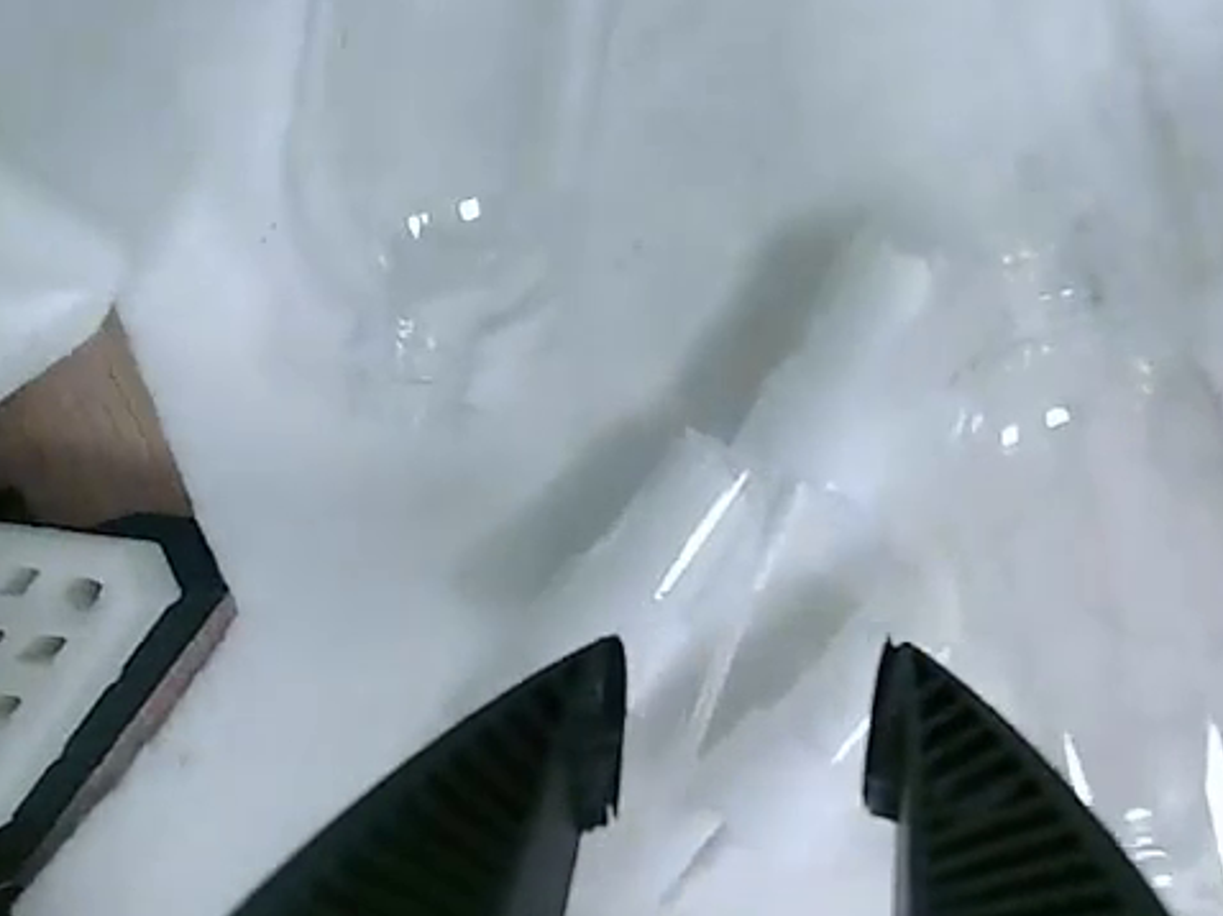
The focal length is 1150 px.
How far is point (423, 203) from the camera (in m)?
0.181
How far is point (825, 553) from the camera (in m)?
0.185
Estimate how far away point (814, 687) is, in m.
0.186
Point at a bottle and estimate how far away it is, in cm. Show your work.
Location: (449, 72)
Opposite edges: (290, 133), (575, 179)
Size in the image = √((575 - 290)² + (179 - 133)²) = 289 px
Physical size ≈ 4.5 cm
Distance = focal length · physical size / size in the image = 1150 · 4.5 / 289 = 17.9 cm
